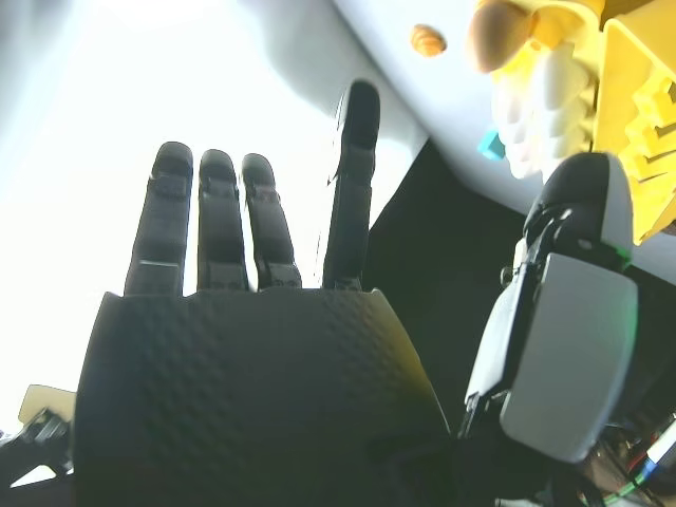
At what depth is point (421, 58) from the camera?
1.348 feet

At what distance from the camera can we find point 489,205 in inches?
30.92

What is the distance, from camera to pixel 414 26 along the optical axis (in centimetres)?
35.6

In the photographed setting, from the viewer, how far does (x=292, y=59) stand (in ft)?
1.396

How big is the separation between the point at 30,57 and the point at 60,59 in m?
0.025

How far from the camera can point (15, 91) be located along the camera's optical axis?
1.019 feet

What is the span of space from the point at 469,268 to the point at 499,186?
0.196 metres

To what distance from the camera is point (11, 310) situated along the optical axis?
391 millimetres

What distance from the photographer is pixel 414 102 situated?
0.554 m

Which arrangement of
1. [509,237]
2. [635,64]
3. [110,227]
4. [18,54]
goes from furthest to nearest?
[509,237] → [110,227] → [18,54] → [635,64]

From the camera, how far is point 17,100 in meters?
0.314

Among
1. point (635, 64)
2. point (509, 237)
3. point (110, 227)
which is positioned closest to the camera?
point (635, 64)

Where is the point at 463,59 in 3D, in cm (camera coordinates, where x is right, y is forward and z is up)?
(13.5, 36.2, 22.5)

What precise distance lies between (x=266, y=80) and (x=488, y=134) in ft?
1.040

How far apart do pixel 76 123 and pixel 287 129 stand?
0.246 meters

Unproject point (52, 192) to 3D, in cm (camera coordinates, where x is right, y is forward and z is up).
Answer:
(-32.8, 36.5, 8.0)

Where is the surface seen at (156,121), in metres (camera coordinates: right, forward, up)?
(-0.216, 0.384, 0.166)

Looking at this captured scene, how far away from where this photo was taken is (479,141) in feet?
1.784

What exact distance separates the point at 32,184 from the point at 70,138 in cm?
6.5

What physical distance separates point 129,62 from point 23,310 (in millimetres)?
326

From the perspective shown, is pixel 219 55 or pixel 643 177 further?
pixel 219 55

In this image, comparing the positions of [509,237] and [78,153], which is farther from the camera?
[509,237]

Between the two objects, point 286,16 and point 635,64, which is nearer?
point 635,64
